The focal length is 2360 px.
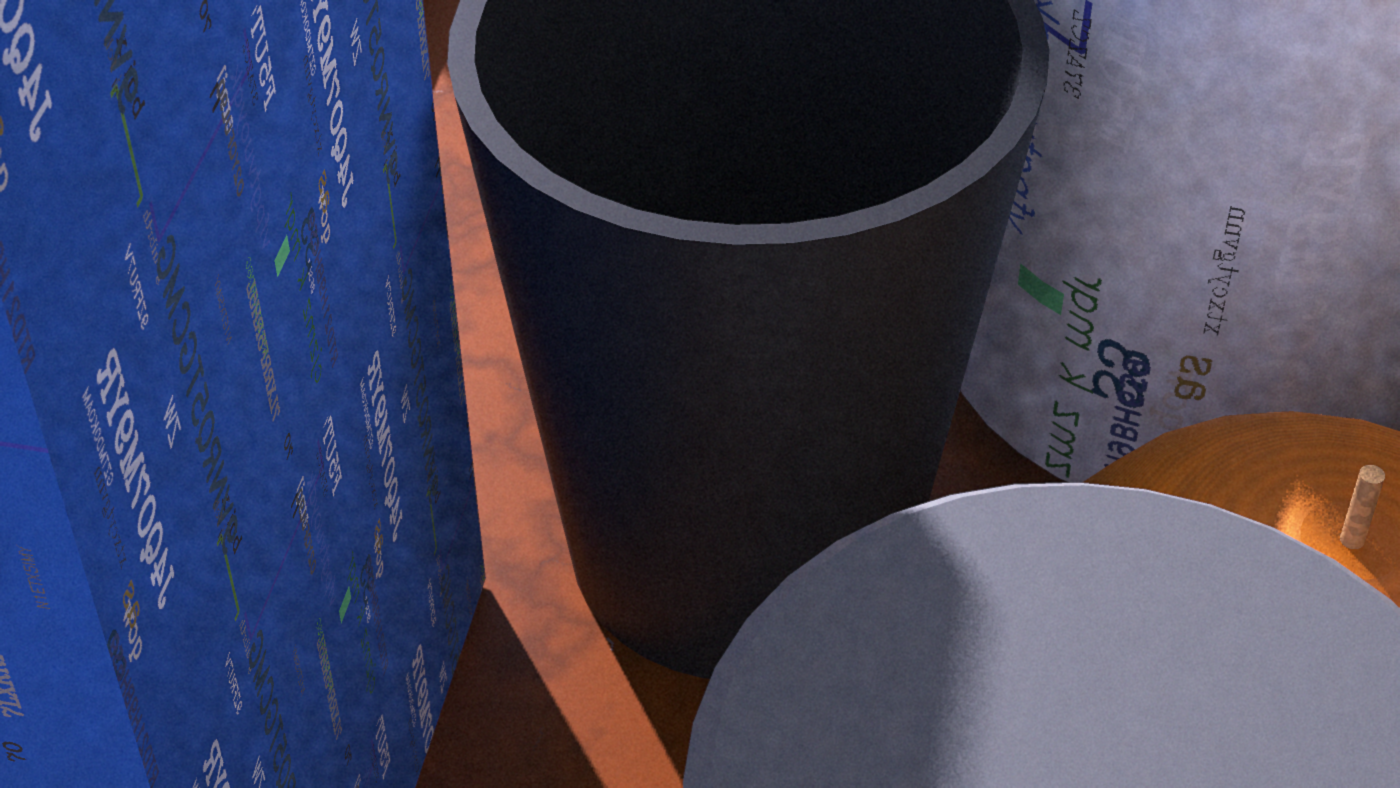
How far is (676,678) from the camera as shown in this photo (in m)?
0.315

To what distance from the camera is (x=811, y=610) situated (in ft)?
0.559

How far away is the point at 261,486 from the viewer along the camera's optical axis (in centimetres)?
22.4

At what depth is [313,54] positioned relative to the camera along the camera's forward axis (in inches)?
8.69

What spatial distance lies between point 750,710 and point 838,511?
0.123 m

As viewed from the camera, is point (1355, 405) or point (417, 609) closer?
point (417, 609)

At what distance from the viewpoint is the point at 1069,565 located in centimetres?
17.3

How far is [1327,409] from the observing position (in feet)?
1.018

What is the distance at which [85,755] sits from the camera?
0.203 meters

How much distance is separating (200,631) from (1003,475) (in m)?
0.155

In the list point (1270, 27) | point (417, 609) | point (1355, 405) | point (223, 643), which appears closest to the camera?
point (223, 643)

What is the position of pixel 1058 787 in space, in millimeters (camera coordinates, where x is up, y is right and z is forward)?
(-27, 24, 160)

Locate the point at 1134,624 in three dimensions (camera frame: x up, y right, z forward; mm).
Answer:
(-17, 31, 169)

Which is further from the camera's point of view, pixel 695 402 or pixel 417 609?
pixel 417 609

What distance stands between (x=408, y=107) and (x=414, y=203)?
12 millimetres

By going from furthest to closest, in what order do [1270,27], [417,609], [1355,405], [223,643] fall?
[1355,405], [417,609], [1270,27], [223,643]

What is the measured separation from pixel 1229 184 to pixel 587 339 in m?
0.080

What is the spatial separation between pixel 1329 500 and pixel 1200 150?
0.174 ft

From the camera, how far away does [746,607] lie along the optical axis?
29.9 cm

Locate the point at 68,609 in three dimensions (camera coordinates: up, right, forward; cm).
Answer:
(-1.7, -5.0, 18.8)

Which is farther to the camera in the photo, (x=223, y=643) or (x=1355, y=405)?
(x=1355, y=405)

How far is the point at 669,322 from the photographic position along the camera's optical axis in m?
0.255
